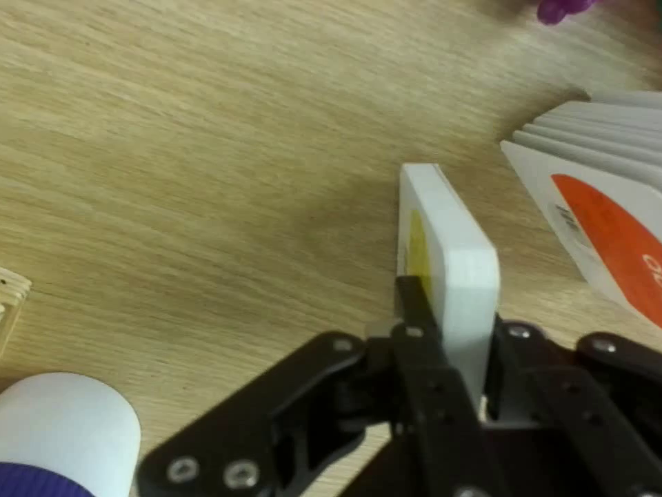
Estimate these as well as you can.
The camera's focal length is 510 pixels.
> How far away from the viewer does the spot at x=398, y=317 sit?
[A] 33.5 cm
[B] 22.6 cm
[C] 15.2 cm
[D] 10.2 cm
C
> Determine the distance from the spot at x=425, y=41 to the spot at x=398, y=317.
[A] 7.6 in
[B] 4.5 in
B
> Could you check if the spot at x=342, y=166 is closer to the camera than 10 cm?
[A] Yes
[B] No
B
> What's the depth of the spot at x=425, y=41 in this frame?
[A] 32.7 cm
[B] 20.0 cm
B
